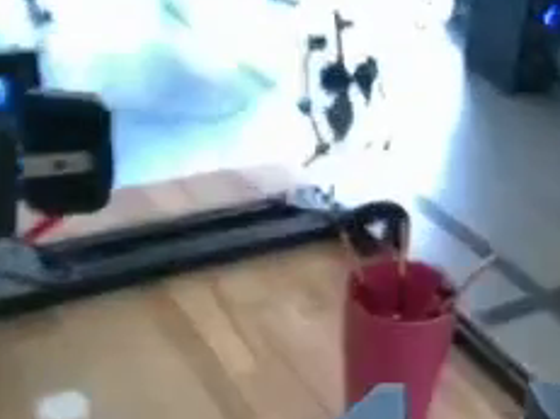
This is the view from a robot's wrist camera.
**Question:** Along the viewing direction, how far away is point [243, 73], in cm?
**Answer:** 350.6 centimeters

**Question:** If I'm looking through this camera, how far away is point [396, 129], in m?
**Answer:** 3.238 meters

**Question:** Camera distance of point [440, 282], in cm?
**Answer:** 51.5 centimeters

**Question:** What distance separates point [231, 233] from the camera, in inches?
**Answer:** 30.8 inches

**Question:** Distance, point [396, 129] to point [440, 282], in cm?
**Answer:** 277.4 centimeters

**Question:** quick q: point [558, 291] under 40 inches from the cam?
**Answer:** nope

